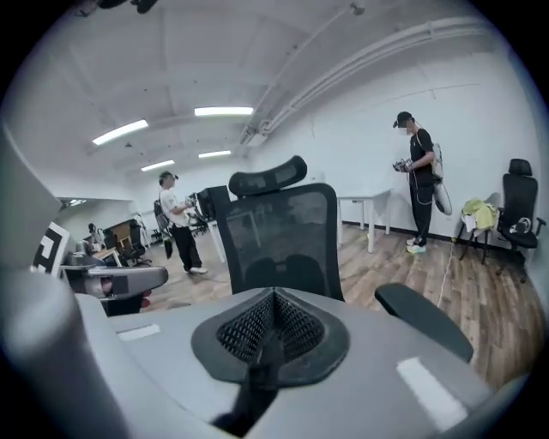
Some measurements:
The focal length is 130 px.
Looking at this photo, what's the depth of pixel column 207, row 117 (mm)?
~2840 mm

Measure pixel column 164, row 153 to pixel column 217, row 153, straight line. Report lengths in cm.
~208.1 cm

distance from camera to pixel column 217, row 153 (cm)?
~430.1 cm

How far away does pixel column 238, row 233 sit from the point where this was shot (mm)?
~549 mm

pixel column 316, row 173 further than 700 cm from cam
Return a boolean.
False

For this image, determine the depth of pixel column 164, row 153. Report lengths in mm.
~3648 mm

